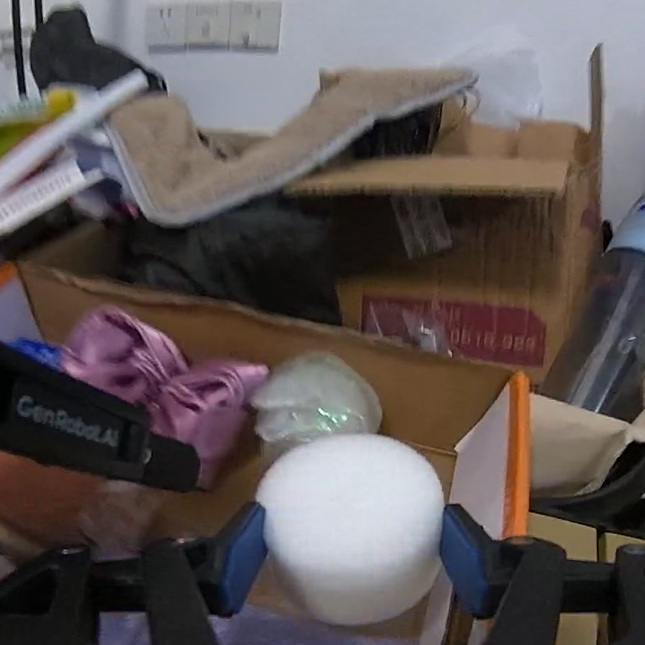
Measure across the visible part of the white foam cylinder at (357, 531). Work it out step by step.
True span ~ 5.2 cm
Endpoints: (337, 435), (376, 622)
Apparent span = sqrt((376 - 337)**2 + (622 - 435)**2) = 191 px
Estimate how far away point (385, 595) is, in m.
0.128
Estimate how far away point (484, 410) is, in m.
0.264
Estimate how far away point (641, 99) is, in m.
0.563
